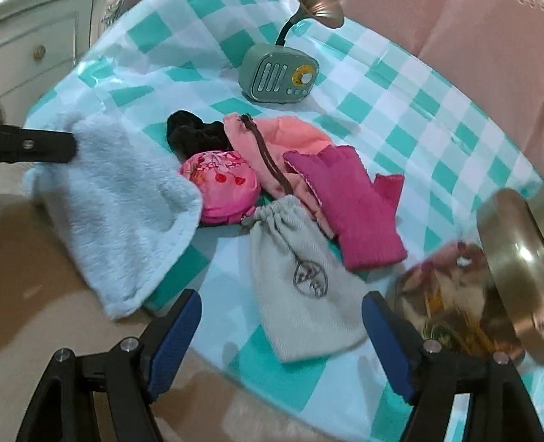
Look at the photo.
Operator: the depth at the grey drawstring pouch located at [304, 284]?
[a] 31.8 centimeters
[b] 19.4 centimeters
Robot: [b]
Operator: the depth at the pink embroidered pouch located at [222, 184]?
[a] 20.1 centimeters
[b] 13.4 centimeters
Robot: [a]
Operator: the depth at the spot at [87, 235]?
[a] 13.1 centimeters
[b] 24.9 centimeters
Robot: [a]
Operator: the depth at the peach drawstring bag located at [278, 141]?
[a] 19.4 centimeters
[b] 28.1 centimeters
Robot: [b]
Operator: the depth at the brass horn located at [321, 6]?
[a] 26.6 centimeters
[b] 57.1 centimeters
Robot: [a]
